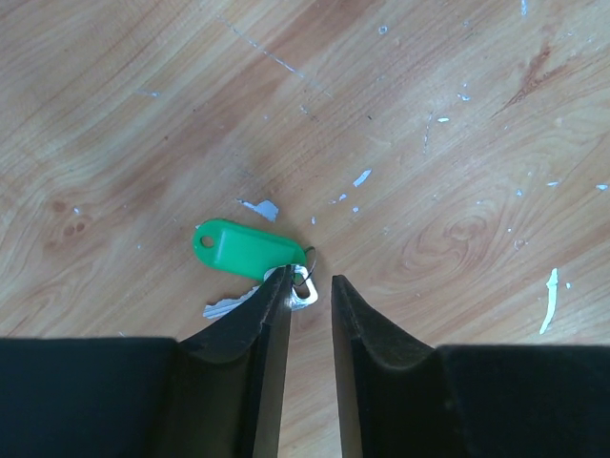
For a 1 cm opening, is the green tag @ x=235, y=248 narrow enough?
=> No
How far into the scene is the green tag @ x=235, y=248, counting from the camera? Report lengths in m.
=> Somewhere near 0.157 m.
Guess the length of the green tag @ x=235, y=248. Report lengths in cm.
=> Estimated 4.1 cm.
